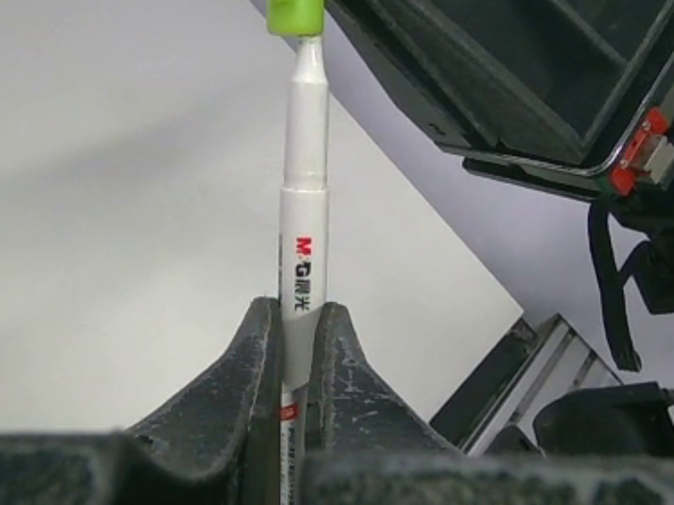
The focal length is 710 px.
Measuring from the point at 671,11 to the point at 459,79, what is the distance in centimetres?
5.1

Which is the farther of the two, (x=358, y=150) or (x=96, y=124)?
(x=358, y=150)

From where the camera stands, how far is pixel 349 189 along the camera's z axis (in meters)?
0.625

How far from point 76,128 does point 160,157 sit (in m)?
0.061

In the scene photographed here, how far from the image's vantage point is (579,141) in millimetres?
150

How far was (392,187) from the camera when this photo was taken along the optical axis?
2.211ft

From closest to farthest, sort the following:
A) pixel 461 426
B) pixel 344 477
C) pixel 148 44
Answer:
pixel 344 477 < pixel 461 426 < pixel 148 44

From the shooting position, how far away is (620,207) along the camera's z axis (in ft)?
0.709

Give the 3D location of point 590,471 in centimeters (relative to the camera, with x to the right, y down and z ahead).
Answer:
(1.2, 1.1, 3.4)

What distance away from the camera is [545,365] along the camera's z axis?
2.090ft

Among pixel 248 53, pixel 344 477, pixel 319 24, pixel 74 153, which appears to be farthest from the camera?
pixel 248 53

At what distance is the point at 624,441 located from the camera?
0.368 meters

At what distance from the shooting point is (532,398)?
59.7cm

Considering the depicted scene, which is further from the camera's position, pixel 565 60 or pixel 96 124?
pixel 96 124

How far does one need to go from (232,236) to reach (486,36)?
37.2 cm

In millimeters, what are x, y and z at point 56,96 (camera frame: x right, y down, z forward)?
(-192, -107, 478)

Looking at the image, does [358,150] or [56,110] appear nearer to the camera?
[56,110]

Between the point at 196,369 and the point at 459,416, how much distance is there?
0.709 feet

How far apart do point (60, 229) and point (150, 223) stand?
2.42 inches

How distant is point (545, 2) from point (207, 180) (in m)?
0.397

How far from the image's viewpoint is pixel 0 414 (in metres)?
0.329

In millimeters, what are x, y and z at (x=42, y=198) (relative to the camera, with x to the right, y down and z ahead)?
(-176, -32, 419)

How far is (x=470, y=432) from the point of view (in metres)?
0.525
